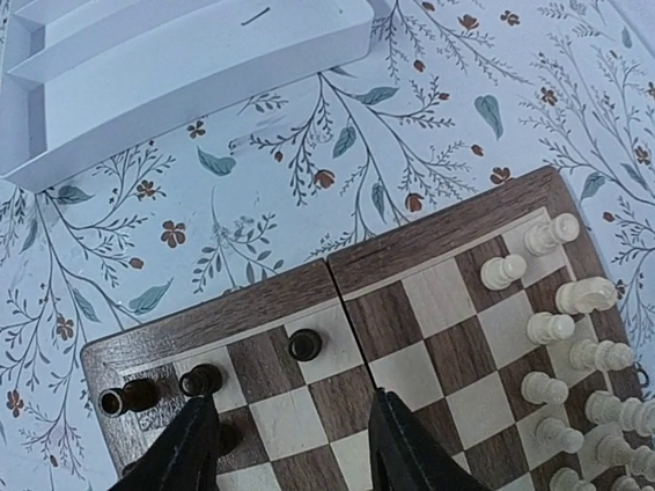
[request] What is the current distance between the fingertips and the white tray at pixel x=124, y=51?
1. 28 centimeters
2. 48 centimeters
[reply] 1
[request] How far away along the pointing direction is the pawn at pixel x=499, y=271 from the gripper fingertips?
1. 7 centimeters
2. 5 centimeters
3. 2 centimeters
4. 3 centimeters
[reply] 1
[request] Operator question: is the board at pixel x=417, y=329 to the gripper's left in this view?
1. No
2. Yes
[reply] 1
[request] Along the line the hand is pointing, how far ahead of the fingertips does the small round brown knob at pixel x=303, y=345 lie?
1. 6 centimeters
2. 13 centimeters
[reply] 1
